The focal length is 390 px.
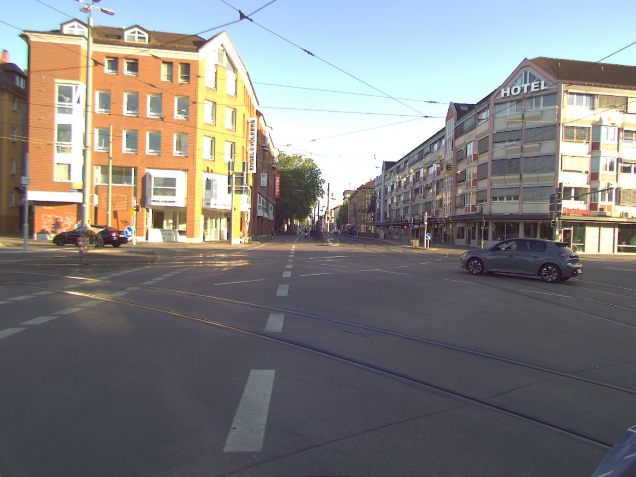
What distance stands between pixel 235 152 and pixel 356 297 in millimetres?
33700

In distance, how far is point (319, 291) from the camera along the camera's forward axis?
9.11m

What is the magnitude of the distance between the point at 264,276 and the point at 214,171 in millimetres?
28946

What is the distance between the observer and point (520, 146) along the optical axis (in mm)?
41027

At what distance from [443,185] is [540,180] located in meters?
20.7

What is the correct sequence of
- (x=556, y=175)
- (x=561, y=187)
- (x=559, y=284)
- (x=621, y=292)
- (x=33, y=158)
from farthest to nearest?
(x=556, y=175)
(x=561, y=187)
(x=33, y=158)
(x=559, y=284)
(x=621, y=292)

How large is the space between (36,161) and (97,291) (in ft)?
107

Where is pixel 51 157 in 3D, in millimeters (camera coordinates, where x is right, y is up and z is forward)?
(-22684, 6682, 33913)

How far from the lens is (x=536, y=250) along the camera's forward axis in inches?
522

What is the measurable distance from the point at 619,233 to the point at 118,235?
4638 cm

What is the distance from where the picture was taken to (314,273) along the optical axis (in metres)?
12.3

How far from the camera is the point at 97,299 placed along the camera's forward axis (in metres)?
7.56

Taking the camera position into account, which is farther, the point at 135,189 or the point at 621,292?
the point at 135,189

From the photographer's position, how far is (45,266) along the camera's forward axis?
12789mm

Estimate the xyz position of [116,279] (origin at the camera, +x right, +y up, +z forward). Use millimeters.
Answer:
(-5198, -1023, 10295)

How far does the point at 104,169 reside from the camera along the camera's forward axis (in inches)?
1466

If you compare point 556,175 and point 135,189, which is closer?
point 135,189

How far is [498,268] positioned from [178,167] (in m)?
30.3

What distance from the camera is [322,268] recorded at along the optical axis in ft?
46.0

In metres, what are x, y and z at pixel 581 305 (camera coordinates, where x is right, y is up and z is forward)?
(5.69, -1.40, 8.44)

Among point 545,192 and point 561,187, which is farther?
point 545,192

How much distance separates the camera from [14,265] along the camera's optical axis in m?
12.6

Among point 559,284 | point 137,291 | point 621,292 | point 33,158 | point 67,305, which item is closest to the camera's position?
point 67,305
